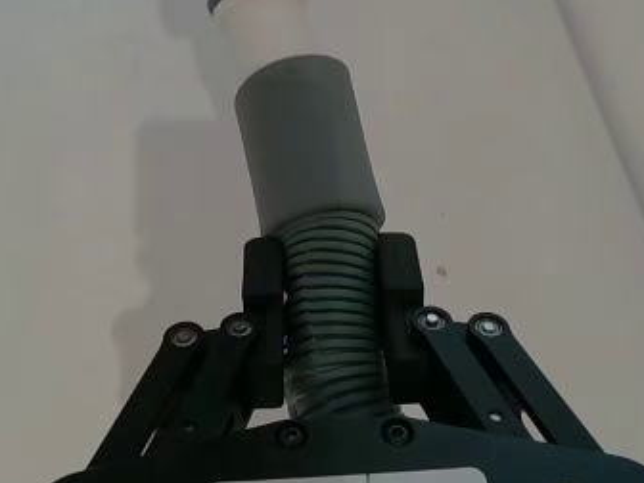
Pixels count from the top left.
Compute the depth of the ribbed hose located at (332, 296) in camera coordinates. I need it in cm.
That's 15.8 cm.
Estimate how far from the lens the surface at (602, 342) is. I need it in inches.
13.4 in, roughly.
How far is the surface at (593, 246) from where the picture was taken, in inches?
14.0 in from the camera.
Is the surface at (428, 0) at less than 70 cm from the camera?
Yes.
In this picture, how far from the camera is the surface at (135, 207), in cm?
Maybe 26.8 cm.
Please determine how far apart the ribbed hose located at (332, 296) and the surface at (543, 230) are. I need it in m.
I get 0.218 m.
